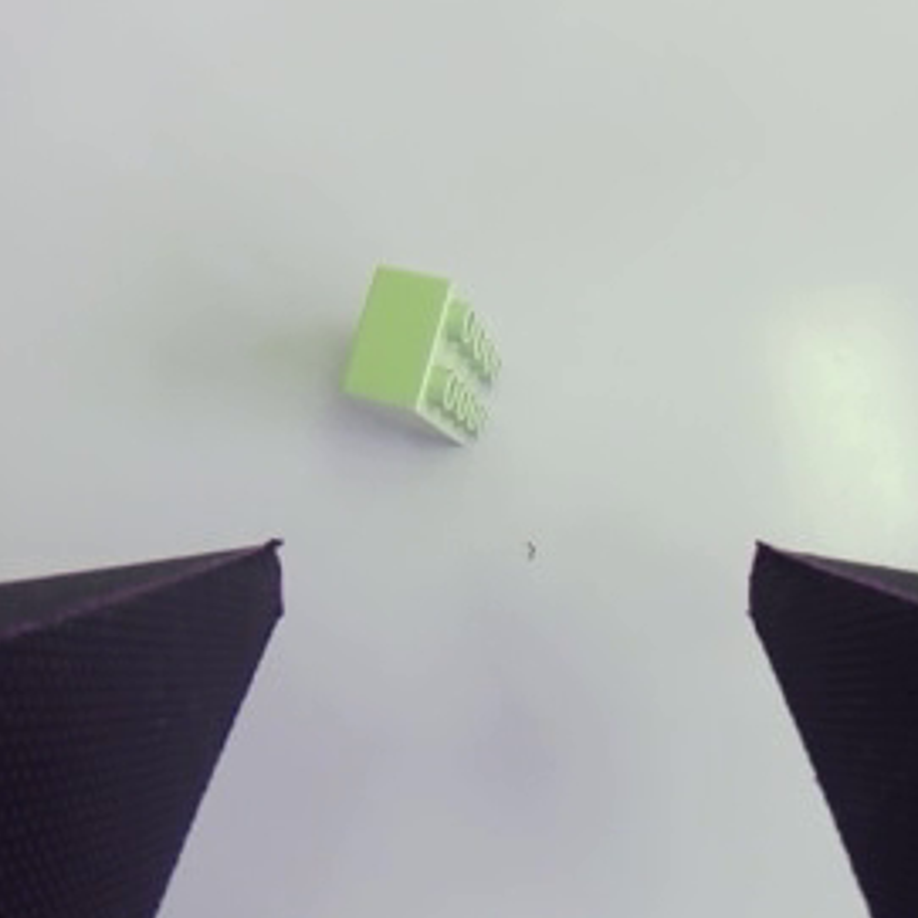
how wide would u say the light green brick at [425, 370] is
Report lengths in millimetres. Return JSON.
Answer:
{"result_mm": 30}
